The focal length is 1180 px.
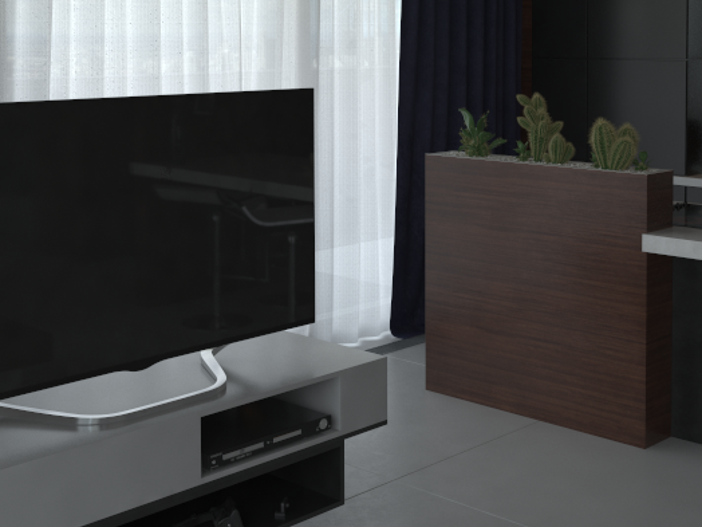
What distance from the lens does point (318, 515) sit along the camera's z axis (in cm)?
373

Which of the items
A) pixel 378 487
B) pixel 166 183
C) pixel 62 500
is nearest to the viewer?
pixel 62 500

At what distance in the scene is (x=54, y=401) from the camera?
10.5ft

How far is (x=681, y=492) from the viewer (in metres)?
3.83

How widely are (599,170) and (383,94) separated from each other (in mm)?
1657

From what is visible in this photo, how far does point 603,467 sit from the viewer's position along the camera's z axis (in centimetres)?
406

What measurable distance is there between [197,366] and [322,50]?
7.26 feet

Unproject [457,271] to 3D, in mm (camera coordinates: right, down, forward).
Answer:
(423, 30, 4727)

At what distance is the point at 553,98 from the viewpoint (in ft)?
20.0

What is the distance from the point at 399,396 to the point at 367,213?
1.08 metres

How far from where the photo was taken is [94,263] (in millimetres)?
3048

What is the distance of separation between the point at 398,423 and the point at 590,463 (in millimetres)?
777

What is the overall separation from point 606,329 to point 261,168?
1.54 meters

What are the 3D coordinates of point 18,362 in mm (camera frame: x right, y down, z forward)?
(-791, 228, 2944)

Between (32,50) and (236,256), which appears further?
(32,50)

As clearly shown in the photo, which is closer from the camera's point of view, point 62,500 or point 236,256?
point 62,500

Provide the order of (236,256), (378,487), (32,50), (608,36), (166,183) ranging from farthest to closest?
(608,36), (32,50), (378,487), (236,256), (166,183)

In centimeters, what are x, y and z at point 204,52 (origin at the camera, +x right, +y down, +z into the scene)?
(-60, -85, 477)

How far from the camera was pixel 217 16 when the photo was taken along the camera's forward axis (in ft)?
15.8

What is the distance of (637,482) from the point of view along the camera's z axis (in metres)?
3.93

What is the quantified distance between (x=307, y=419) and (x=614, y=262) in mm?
1383

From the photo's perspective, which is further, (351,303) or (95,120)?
(351,303)

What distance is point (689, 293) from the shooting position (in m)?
4.19
